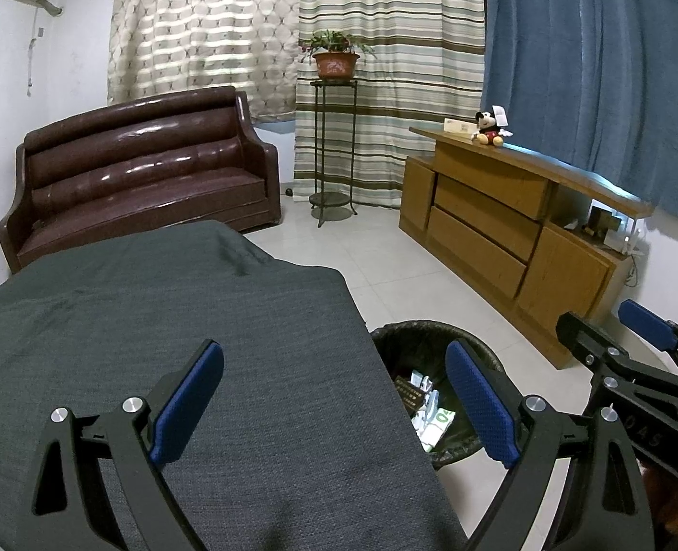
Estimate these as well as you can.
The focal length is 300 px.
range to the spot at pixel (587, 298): 72.3 cm.
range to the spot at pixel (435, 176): 141.8 cm.
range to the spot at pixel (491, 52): 119.9 cm.
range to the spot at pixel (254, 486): 16.2 cm.
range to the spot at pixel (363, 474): 17.5 cm.
